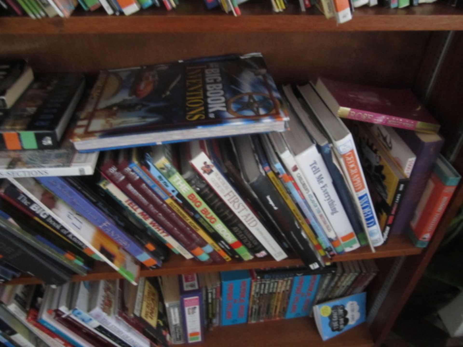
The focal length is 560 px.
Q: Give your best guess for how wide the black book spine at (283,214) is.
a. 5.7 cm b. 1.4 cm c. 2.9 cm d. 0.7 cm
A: c. 2.9 cm
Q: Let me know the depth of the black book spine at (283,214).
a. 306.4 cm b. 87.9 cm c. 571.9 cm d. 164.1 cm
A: b. 87.9 cm
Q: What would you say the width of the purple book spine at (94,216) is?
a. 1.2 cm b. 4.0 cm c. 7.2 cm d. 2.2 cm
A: d. 2.2 cm
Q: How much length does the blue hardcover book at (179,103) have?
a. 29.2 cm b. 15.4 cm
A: a. 29.2 cm
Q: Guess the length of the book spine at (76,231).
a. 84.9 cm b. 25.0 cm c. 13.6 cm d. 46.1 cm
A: b. 25.0 cm
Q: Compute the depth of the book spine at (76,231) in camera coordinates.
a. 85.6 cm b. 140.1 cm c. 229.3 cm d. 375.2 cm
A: a. 85.6 cm
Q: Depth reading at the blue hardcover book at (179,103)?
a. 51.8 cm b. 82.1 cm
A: b. 82.1 cm
